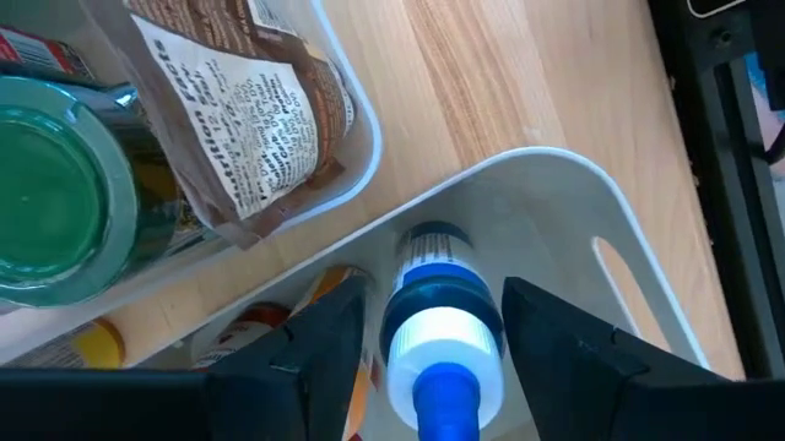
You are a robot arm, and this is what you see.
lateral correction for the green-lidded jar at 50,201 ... Left
